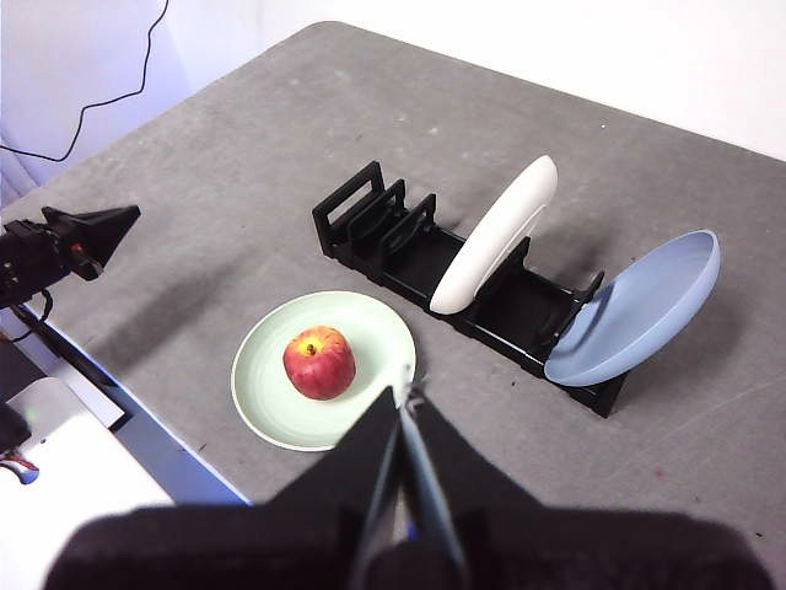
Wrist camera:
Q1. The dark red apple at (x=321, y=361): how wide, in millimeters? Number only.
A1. 69

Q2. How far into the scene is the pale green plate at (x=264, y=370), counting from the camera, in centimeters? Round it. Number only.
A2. 61

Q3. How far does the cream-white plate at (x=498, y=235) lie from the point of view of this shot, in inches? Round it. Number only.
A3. 20

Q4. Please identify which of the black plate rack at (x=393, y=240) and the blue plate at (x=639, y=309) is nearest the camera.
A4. blue plate

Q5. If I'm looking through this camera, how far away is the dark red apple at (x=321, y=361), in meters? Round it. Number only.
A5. 0.54

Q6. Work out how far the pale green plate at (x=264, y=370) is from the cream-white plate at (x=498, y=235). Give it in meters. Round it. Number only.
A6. 0.30

